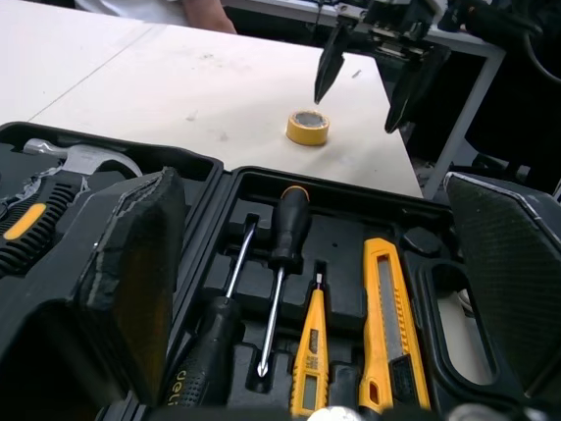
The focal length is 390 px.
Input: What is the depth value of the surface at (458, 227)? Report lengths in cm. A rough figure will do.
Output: 9 cm.
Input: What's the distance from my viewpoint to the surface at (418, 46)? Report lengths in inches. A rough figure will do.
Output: 12 in.
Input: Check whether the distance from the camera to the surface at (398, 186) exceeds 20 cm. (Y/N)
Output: Y.
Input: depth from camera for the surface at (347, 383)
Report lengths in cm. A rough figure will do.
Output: 19 cm.
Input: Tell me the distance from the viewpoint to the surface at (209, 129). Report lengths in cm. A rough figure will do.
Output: 42 cm.
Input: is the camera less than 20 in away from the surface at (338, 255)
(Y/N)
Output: Y.
